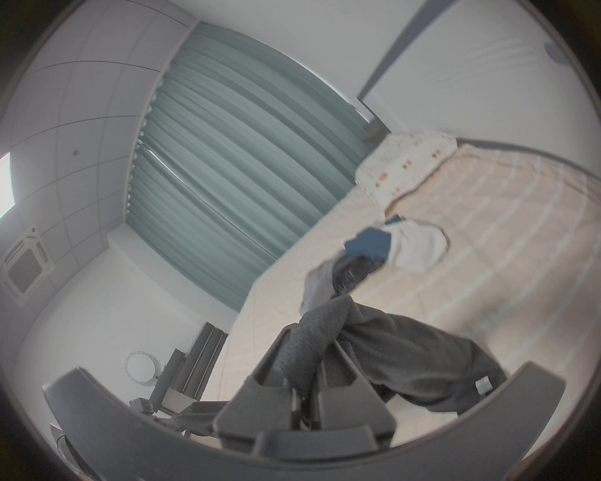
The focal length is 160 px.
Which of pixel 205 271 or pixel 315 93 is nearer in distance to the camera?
pixel 315 93

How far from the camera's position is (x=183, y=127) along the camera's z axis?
1299 mm

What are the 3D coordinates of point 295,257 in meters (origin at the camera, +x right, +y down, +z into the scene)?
(-0.035, 0.125, 1.242)

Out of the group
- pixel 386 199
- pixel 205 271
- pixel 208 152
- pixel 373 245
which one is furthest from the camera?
pixel 205 271

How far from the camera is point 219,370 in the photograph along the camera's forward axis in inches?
34.67

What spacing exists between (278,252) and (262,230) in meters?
0.321

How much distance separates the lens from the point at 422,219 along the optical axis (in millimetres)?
426

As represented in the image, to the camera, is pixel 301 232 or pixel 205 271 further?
pixel 205 271

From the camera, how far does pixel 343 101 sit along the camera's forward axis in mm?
1101

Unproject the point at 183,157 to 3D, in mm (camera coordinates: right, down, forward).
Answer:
(-1321, -941, 1469)

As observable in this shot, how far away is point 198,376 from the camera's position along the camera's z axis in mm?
1652

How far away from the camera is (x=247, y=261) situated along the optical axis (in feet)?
6.771

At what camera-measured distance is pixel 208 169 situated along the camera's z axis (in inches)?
59.85

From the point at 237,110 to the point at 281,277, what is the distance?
1565mm

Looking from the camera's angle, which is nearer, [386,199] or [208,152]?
[386,199]

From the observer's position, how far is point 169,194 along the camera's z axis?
5.622 feet

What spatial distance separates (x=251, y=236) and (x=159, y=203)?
1.483 m

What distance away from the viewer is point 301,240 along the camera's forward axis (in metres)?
1.437

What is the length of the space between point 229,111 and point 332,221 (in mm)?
1422

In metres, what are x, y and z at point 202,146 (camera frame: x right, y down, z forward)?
(-1.024, -0.998, 1.398)

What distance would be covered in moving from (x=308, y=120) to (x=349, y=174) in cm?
61.5

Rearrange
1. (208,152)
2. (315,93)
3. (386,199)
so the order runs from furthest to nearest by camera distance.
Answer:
1. (208,152)
2. (315,93)
3. (386,199)

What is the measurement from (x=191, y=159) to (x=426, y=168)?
2.049 meters
